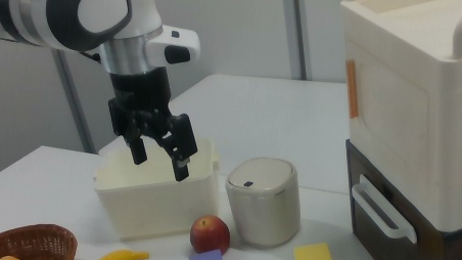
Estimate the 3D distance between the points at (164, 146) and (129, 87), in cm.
9.6
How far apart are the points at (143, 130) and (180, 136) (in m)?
0.07
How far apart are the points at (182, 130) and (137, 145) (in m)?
0.12
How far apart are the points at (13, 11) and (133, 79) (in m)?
0.17
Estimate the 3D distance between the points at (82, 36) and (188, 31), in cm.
17.8
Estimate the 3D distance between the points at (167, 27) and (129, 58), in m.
0.08
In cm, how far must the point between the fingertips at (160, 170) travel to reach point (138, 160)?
4.4
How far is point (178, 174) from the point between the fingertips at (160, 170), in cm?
5.2
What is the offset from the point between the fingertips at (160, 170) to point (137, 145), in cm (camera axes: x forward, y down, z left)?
0.6, -3.7, 3.7
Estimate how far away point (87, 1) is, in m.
0.68
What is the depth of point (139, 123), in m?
0.88
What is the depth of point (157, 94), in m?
0.83
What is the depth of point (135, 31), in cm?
76.9
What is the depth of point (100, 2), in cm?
69.1
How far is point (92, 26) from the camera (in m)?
0.69
